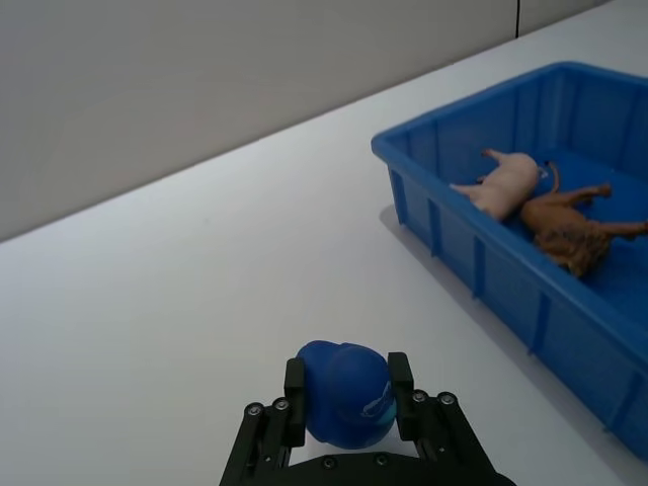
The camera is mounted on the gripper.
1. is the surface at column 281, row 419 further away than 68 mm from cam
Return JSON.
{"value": true}
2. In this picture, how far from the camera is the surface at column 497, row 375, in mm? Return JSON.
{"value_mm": 207}
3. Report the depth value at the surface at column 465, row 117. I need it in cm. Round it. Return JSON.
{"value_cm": 29}
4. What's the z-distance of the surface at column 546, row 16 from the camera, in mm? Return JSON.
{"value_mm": 579}
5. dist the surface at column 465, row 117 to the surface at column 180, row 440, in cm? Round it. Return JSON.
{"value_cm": 27}
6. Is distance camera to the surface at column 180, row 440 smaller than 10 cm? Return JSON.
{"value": false}
